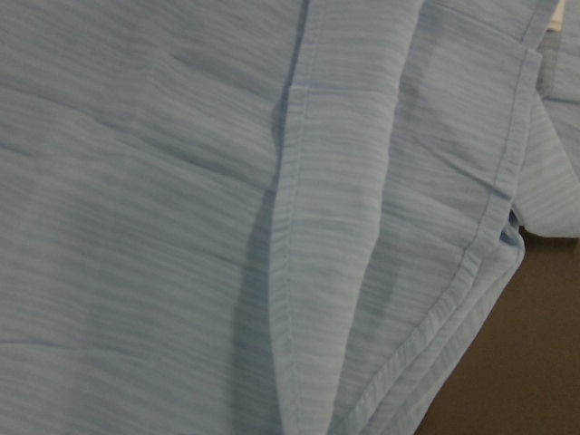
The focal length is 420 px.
Is the camera more than 8.4 cm away from pixel (266, 110)?
Answer:
Yes.
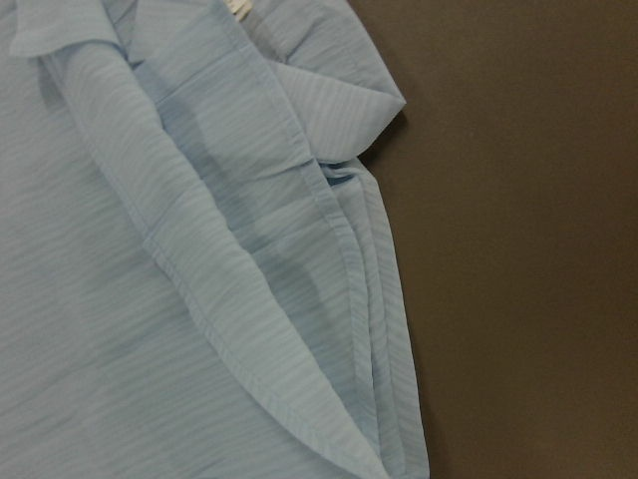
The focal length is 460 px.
Is the camera more than 19 cm away from pixel (129, 169)?
Answer:
Yes.
